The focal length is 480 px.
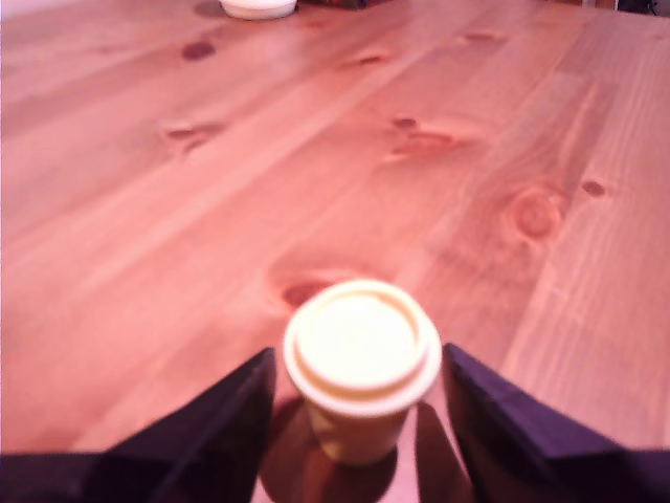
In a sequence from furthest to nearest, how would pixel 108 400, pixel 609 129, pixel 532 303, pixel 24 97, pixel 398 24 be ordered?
pixel 398 24 → pixel 24 97 → pixel 609 129 → pixel 532 303 → pixel 108 400

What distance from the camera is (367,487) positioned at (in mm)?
123

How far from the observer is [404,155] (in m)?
0.251

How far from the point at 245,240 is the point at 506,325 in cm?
10.6

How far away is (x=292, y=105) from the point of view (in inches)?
11.70

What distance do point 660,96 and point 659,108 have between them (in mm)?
20

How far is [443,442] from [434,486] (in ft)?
0.042

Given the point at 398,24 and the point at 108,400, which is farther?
the point at 398,24

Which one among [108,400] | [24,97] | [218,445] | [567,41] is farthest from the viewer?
[567,41]

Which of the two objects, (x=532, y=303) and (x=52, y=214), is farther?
(x=52, y=214)

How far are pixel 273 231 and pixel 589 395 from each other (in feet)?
0.424

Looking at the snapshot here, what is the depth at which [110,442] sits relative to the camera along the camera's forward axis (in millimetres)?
131

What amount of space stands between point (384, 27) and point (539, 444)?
40.8 centimetres

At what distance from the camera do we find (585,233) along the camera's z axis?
20.3cm

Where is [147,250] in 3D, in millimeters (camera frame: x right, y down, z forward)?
(-75, -1, 191)

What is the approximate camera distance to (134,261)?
186mm

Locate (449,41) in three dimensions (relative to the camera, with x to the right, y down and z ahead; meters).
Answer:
(0.094, -0.173, 0.391)

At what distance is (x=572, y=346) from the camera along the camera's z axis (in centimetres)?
15.8

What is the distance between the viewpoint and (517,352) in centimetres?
15.5

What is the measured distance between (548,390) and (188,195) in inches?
6.60

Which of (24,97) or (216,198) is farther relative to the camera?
(24,97)

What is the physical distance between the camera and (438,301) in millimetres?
172

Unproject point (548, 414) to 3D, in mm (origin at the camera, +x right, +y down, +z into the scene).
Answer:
(40, 30, 90)
